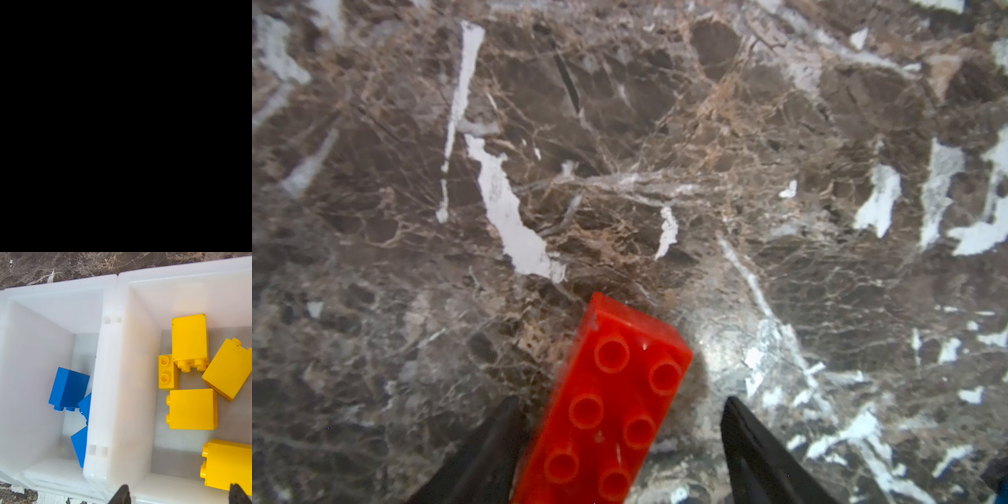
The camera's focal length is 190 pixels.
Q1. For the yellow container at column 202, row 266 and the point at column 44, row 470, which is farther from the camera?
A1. point at column 44, row 470

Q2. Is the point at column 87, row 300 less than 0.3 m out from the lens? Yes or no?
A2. Yes.

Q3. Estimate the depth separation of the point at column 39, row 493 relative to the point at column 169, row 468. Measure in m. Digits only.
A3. 0.08

